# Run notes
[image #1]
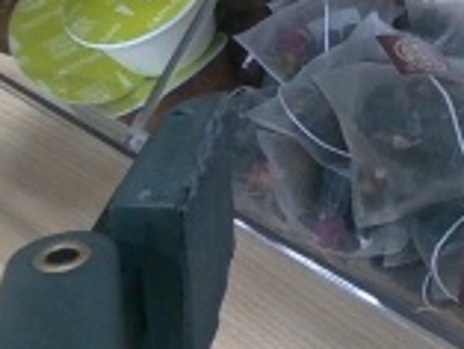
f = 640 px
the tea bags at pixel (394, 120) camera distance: 0.170 m
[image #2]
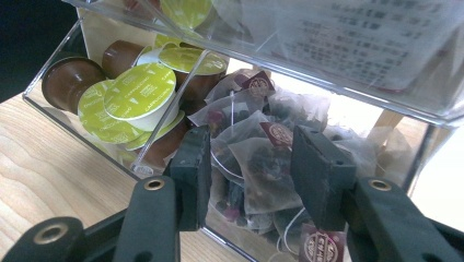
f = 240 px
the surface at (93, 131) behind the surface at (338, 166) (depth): 0.103 m
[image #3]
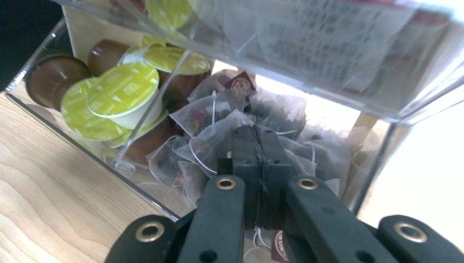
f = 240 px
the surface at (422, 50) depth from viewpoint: 0.070 m
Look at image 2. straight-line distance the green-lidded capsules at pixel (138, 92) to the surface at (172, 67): 0.031 m
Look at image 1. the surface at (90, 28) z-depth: 0.213 m
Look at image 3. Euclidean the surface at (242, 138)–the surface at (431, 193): 0.219 m
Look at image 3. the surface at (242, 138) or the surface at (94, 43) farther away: The surface at (94, 43)
